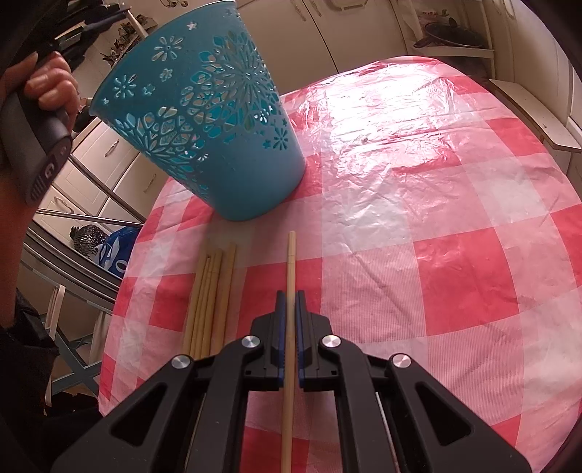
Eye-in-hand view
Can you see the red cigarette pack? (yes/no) No
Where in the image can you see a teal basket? (207, 116)
